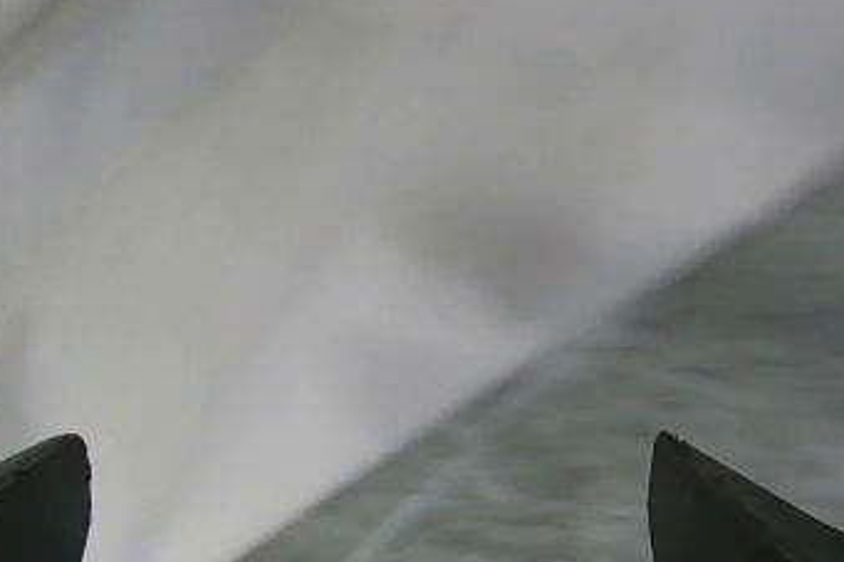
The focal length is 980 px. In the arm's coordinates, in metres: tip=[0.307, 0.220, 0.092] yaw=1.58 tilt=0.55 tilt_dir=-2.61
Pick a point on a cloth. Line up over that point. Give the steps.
Cloth: pixel (194, 110)
Going straight down, the gripper lands at: (477, 294)
Gap right in the image: about -0.065 m
Gap up in the image: about 0.039 m
Image right, in the arm's axes = (cos(yaw), sin(yaw)) = (cos(1.58), sin(1.58)) = (-0.009, 1.000)
Image up, in the arm's axes = (-sin(yaw), cos(yaw)) = (-1.000, -0.009)
Move = gap right * image right + gap up * image up = -0.065 * (-0.009, 1.000) + 0.039 * (-1.000, -0.009) = (-0.038, -0.065) m
New position = tip + move = (0.307, 0.220) + (-0.038, -0.065) = (0.269, 0.155) m
Distance to move = sqrt((-0.038)^2 + (-0.065)^2) = 0.075 m
Lined up already (within 0.02 m)? 0.075 >= 0.02, so no
